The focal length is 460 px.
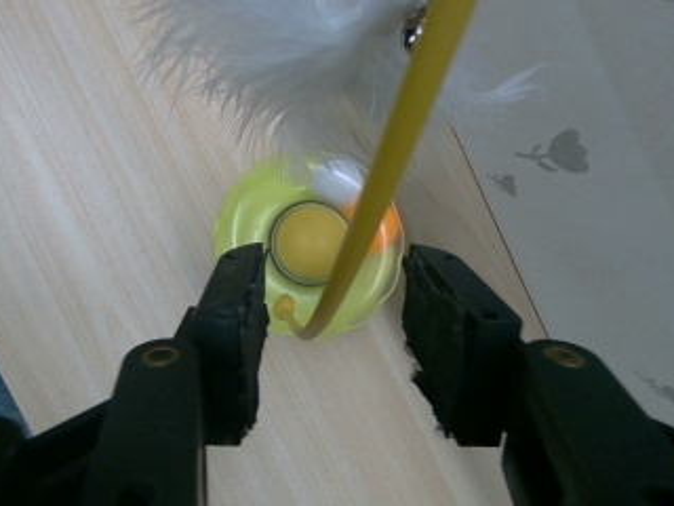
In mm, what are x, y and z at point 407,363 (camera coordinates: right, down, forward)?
(39, 63, 264)

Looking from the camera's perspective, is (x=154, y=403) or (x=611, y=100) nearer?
(x=154, y=403)

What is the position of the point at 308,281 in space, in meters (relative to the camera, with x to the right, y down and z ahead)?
(-0.013, 0.012, 0.199)

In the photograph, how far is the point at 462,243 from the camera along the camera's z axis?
27.0 centimetres

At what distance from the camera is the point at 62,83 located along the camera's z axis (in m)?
0.232

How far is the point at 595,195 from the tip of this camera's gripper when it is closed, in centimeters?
13.2

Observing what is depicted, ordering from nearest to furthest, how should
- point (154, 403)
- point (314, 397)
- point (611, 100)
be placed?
point (154, 403) < point (611, 100) < point (314, 397)

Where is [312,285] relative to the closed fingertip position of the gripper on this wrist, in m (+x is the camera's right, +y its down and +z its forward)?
(-0.010, 0.008, 0.087)

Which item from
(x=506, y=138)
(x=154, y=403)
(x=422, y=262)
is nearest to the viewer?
(x=154, y=403)

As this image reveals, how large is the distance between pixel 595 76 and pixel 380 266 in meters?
0.105

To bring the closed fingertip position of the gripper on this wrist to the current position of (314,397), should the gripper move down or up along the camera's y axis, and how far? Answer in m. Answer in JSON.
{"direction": "down", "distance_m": 0.074}

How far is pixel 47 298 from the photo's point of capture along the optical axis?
0.752ft

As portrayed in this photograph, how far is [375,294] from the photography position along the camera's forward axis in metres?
0.209

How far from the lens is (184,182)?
24.3 centimetres

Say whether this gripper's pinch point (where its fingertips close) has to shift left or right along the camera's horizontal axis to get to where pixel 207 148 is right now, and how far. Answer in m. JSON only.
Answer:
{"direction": "left", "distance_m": 0.070}

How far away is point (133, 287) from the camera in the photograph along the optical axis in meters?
0.237

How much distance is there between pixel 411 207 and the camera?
265 millimetres

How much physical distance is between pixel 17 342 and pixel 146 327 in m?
0.067

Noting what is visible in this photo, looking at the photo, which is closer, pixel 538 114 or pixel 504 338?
pixel 504 338

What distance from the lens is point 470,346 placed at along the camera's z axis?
3.00 inches

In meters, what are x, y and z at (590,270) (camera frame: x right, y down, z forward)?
(0.112, 0.008, 0.213)

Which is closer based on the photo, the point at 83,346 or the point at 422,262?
the point at 422,262

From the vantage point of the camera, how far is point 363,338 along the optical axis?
0.850 ft

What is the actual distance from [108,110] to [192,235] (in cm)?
8.1

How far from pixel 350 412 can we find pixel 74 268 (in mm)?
169

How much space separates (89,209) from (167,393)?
20.8 cm

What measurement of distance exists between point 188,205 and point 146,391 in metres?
0.195
